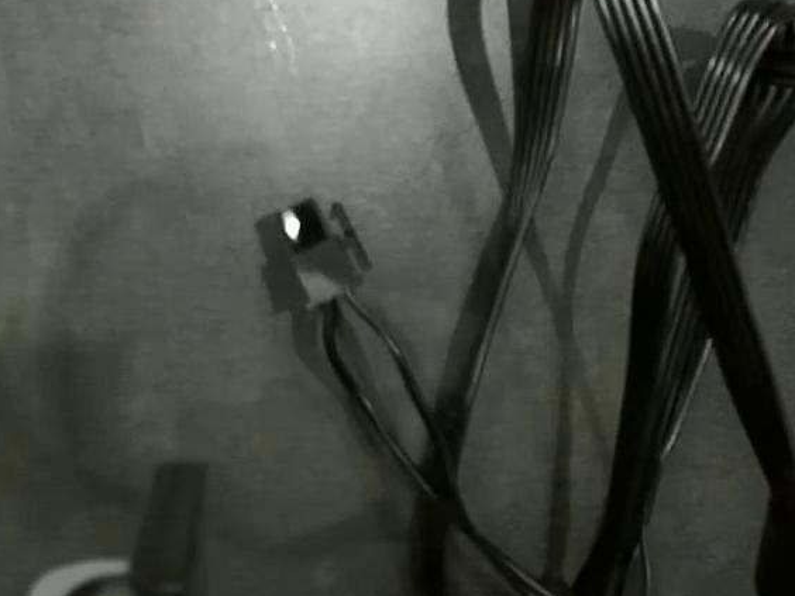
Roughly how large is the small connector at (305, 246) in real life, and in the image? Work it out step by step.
Actual size ~ 2.2 cm
Opposite edges: (288, 207), (329, 301)
Size in pixels = sqrt((329 - 288)**2 + (301 - 207)**2) = 103 px
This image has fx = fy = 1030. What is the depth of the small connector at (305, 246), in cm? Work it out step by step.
Distance = focal length * actual size / size in pixels = 1030 * 2.2 / 103 = 22.0 cm
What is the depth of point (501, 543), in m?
0.250
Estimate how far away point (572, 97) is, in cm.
23.1
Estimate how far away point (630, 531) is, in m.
0.246
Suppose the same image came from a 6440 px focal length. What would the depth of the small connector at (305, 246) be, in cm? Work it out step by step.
Distance = focal length * actual size / size in pixels = 6440 * 2.2 / 103 = 137.6 cm
